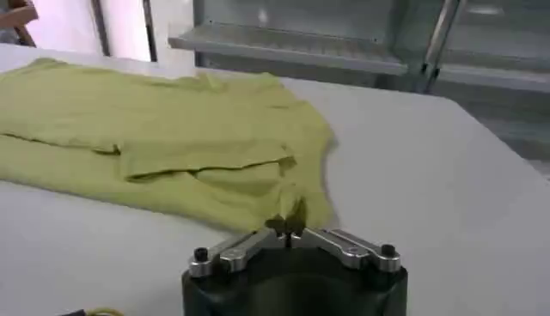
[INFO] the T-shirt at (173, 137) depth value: 33.0cm
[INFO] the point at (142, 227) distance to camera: 21.8cm
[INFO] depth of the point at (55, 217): 21.8cm
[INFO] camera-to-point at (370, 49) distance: 120.4cm
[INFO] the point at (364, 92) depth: 54.2cm
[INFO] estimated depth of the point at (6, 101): 37.5cm
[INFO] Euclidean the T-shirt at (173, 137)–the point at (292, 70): 116.5cm
